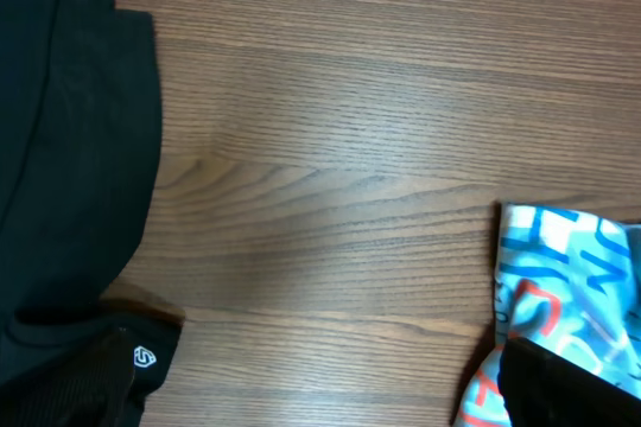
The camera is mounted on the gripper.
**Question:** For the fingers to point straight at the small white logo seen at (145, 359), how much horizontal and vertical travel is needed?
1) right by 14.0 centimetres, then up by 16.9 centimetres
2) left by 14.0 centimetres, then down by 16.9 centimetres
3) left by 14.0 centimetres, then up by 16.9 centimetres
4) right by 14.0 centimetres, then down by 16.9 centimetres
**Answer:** 2

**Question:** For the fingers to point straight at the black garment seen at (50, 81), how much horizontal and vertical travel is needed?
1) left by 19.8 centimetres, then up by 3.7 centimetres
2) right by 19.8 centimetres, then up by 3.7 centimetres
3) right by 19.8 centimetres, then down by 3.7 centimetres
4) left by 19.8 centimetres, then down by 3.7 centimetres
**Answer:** 1

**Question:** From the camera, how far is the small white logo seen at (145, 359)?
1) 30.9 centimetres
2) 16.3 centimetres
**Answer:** 1

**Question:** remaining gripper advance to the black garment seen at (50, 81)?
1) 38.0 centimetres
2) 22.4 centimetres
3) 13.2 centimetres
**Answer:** 2

